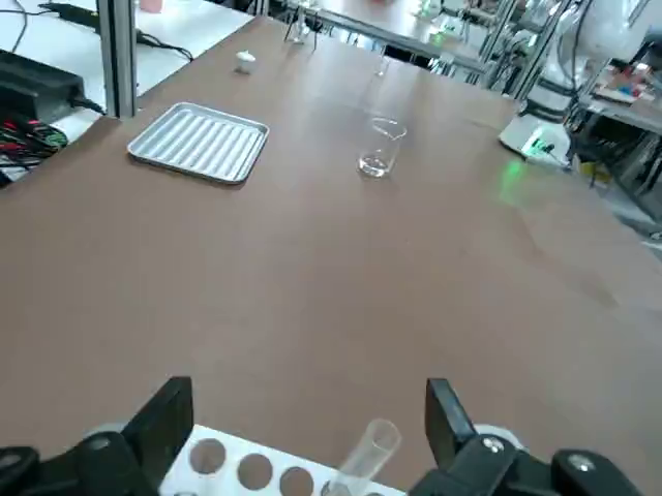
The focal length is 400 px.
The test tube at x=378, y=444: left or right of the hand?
right
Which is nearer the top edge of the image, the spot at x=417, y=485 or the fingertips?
the fingertips
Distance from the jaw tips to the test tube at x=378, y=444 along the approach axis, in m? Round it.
0.07
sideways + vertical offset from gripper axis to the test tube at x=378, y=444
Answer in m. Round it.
right 0.03 / down 0.07
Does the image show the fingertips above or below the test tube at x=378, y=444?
above
